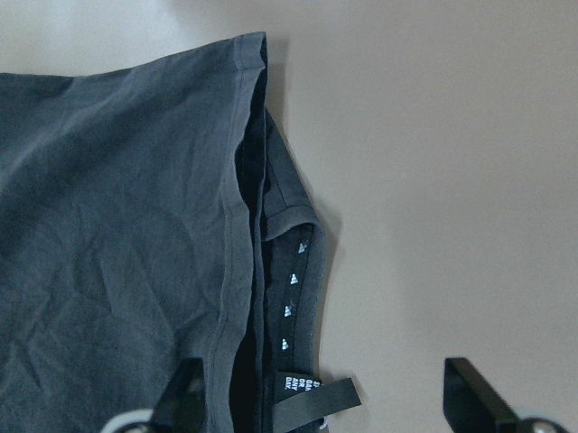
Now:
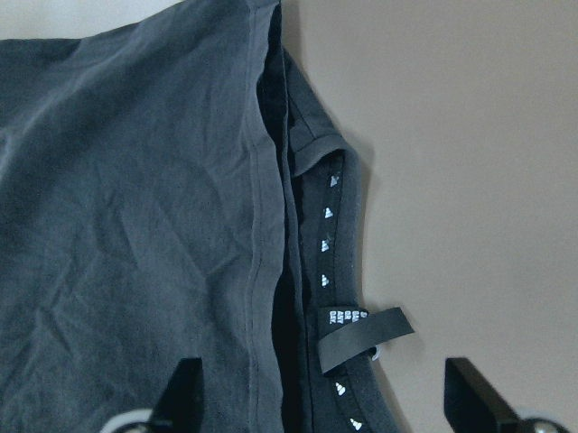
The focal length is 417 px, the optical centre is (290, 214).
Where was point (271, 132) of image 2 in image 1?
[247, 194]
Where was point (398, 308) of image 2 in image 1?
[350, 380]
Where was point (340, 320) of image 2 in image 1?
[295, 387]
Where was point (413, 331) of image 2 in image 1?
[360, 403]
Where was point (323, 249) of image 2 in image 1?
[286, 314]
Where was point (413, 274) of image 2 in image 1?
[367, 347]
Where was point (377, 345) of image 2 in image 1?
[326, 416]
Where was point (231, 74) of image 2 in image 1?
[215, 132]
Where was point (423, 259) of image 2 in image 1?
[377, 334]
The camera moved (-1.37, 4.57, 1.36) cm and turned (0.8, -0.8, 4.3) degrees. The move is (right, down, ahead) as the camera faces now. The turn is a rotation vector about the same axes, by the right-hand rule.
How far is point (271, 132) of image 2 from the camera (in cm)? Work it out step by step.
Match in image 1: (247, 194)
Lens distortion: small
Corrected for the turn = (247, 194) rotated by (-0.8, 0.8, -4.3) degrees = (252, 203)
Disparity in y = 203 − 132 = 71 px
Pixels from centre = 203 − 214 = -11 px
Depth = (focal length × move down − pixels from centre × move ahead) ÷ disparity = (417 × 4.57 − (-11) × 1.36) ÷ 71 = (1905.69 − (-14.96)) ÷ 71 = 1920.65 ÷ 71 = 27.1 cm
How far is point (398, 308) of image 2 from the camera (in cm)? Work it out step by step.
Match in image 1: (350, 380)
Lens distortion: small
Corrected for the turn = (350, 380) rotated by (-0.8, 0.8, -4.3) degrees = (369, 382)
Disparity in y = 382 − 308 = 74 px
Pixels from centre = 382 − 214 = 168 px
Depth = (focal length × move down − pixels from centre × move ahead) ÷ disparity = (417 × 4.57 − 168 × 1.36) ÷ 74 = (1905.69 − 228.48) ÷ 74 = 1677.21 ÷ 74 = 22.7 cm
